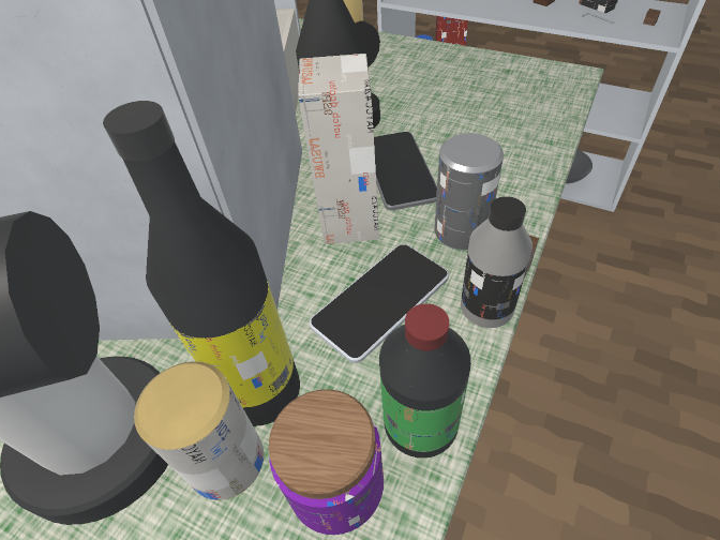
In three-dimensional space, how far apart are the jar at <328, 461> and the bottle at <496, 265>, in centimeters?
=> Approximately 22.2 centimetres.
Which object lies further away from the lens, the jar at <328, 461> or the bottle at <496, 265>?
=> The bottle.
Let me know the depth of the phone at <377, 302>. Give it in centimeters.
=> Approximately 53.7 centimetres.
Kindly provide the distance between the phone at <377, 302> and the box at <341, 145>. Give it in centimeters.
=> Approximately 16.8 centimetres.
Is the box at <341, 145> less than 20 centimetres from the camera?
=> No.
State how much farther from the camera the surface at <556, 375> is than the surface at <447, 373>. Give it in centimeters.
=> Approximately 84.3 centimetres.
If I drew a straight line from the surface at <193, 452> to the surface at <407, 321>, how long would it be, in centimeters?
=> Approximately 17.1 centimetres.
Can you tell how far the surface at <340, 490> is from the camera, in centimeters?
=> Approximately 32.8 centimetres.
